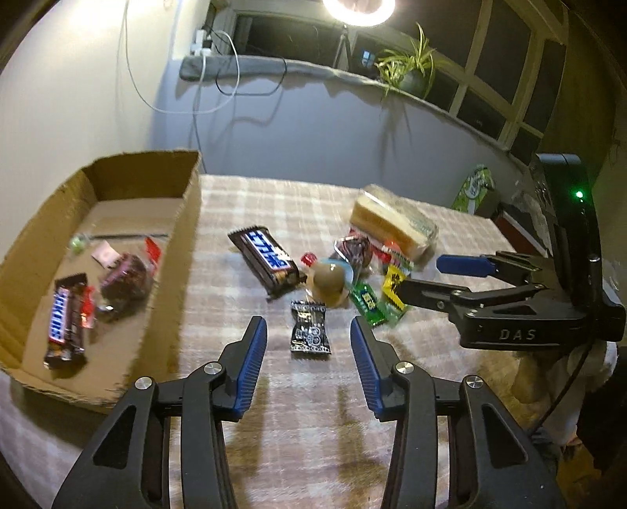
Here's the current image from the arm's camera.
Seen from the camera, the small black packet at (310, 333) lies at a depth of 0.17 meters.
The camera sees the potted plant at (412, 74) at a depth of 0.54 meters.
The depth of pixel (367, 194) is 0.29 meters.
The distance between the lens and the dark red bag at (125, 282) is 0.13 meters.
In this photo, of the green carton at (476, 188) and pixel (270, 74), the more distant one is the green carton at (476, 188).
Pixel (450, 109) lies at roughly 1.28 meters from the camera.
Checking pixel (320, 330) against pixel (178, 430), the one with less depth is pixel (178, 430).
